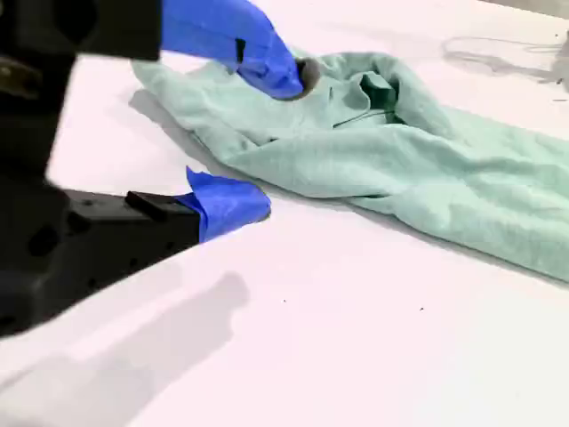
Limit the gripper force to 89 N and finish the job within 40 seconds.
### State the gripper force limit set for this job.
The gripper force limit is 89 N.

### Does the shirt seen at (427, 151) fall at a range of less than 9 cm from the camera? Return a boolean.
false

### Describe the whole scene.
A pale green piece of fabric lies crumpled and folded on a white surface. A dark gripper with blue tape on its fingertips reaches in from the left, with one fingertip over the cloth. Something thin and wiry is partly visible at the upper right.

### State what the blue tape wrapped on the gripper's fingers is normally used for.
Tape like this is normally used for sticking to, covering or marking surfaces.

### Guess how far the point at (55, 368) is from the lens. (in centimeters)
13.6 cm

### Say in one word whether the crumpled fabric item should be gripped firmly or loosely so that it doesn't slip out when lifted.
Firmly

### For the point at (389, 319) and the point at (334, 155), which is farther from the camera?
the point at (334, 155)

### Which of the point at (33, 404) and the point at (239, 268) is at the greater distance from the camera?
the point at (239, 268)

